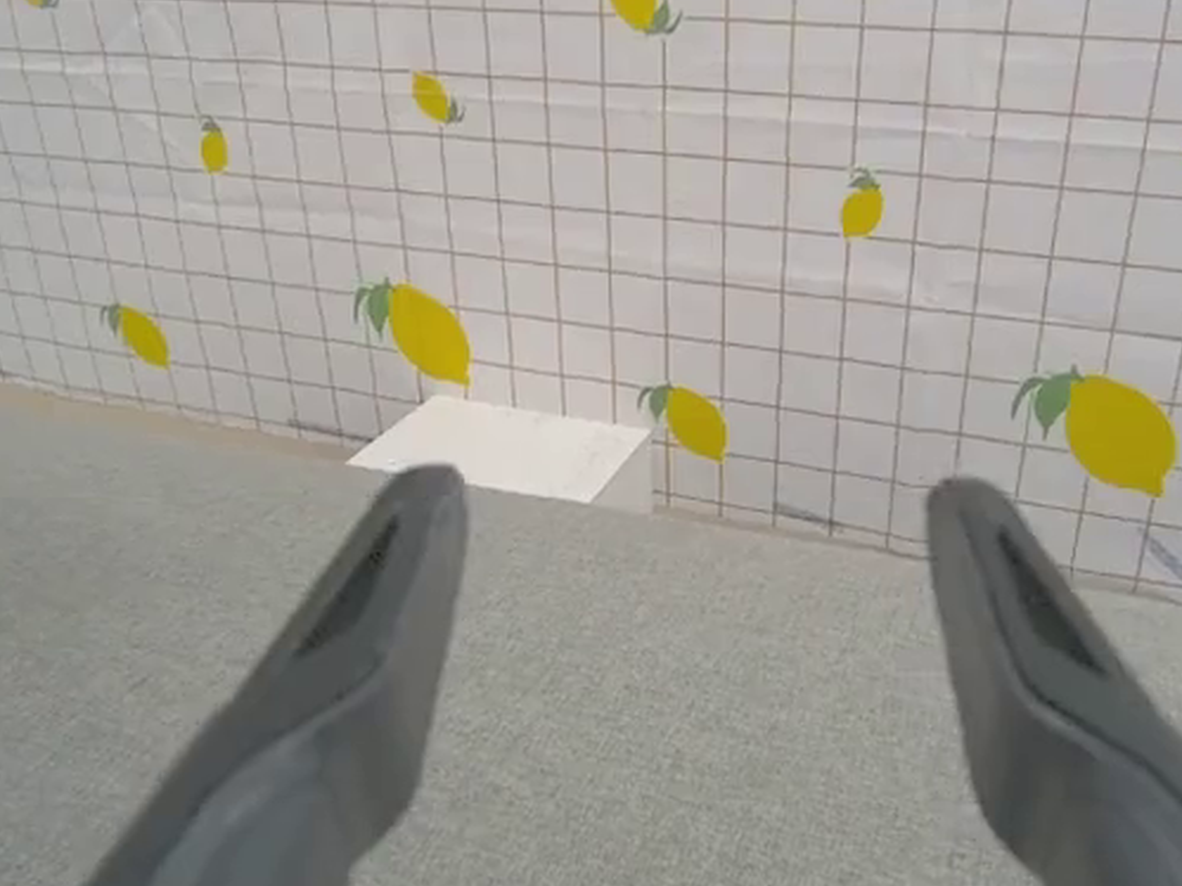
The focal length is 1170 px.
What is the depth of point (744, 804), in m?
0.304
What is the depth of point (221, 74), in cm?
102.2
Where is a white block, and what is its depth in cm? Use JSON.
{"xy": [531, 453], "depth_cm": 97.8}
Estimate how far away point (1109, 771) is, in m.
0.076
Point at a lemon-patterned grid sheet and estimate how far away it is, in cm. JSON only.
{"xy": [754, 133], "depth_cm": 87.1}
